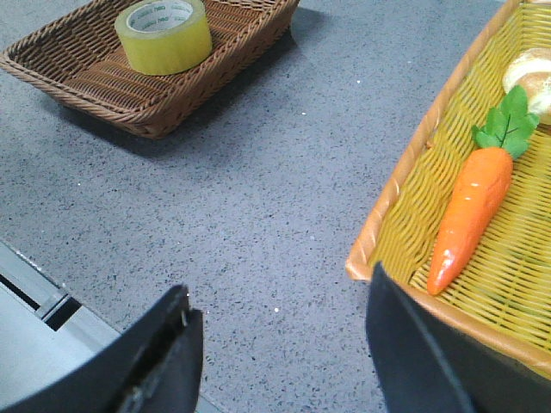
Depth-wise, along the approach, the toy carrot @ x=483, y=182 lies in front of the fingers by 22 cm.
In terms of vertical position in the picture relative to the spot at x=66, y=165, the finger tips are further down.
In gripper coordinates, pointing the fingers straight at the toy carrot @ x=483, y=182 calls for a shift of 16 cm right and 4 cm down.
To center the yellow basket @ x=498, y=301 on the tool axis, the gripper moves 16 cm right and 11 cm down.
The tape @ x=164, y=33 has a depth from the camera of 49 cm.
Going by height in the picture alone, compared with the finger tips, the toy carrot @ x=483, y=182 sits higher.
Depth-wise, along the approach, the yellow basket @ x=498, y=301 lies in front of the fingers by 16 cm.
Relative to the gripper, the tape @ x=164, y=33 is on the left.
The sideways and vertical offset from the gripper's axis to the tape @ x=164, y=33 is 13 cm left and 7 cm up.
